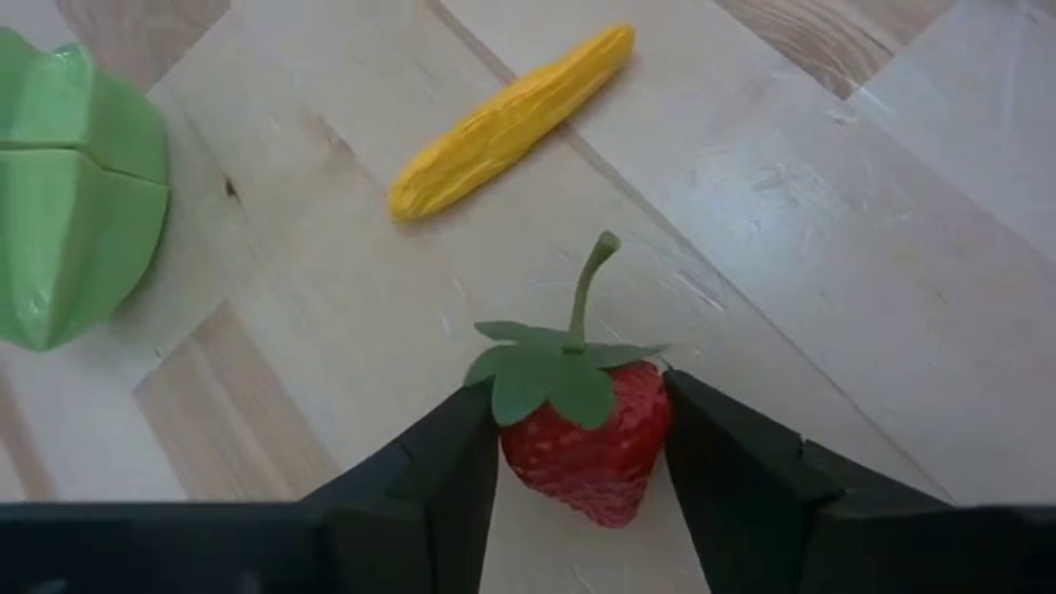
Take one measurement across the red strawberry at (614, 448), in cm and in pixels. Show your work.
True size ≈ 2.7 cm
Edge pixels: (539, 489), (670, 419)
Size in the image = sqrt((670 - 539)^2 + (489 - 419)^2) = 149 px
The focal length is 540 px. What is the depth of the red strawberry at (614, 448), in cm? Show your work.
Distance = focal length * true size / size in the image = 540 * 2.7 / 149 = 9.8 cm
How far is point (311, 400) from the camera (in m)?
0.132
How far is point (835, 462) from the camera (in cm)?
6.8
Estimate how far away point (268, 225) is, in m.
0.144
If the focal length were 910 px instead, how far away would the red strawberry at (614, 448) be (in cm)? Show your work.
Distance = focal length * true size / size in the image = 910 * 2.7 / 149 = 16.5 cm
